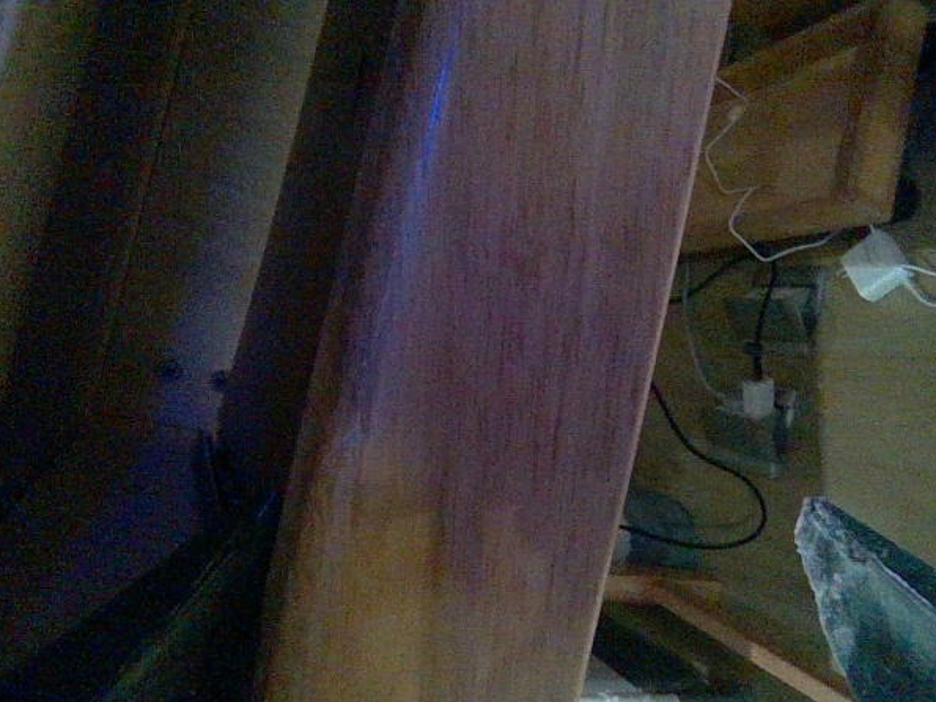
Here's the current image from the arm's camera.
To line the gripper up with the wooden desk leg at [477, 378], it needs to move 1 centimetre left.
